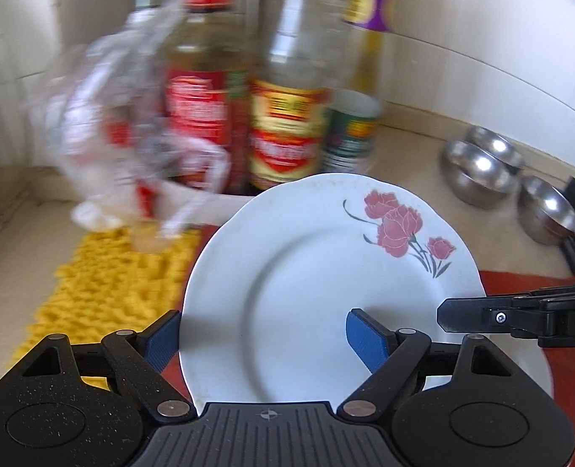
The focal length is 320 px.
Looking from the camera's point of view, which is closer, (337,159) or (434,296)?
(434,296)

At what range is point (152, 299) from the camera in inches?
9.23

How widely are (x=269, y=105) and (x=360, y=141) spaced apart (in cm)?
10.3

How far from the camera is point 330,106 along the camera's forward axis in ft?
0.866

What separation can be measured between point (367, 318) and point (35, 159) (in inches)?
15.15

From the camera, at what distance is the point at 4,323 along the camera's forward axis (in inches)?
8.21

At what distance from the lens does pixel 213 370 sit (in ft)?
0.428

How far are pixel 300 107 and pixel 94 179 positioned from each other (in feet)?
0.527

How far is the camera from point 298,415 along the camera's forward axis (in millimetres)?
58

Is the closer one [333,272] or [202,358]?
[202,358]

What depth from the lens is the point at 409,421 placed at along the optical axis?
0.054 meters

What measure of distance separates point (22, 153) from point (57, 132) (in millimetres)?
185

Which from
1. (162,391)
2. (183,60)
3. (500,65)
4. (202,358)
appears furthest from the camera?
(500,65)

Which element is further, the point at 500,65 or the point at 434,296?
the point at 500,65

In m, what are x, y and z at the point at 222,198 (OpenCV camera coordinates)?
(-0.056, -0.031, 0.270)

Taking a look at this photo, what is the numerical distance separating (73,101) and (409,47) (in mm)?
481

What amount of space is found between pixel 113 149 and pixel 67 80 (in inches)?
2.68

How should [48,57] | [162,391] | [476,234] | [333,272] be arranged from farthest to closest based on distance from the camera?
1. [476,234]
2. [48,57]
3. [333,272]
4. [162,391]

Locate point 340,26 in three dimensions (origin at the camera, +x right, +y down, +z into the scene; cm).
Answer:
(4.5, -16.9, 21.6)

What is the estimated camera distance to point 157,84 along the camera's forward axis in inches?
7.85

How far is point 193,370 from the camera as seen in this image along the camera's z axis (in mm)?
128

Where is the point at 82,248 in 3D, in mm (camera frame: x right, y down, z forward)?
(-199, 13, 262)

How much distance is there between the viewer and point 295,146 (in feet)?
0.824
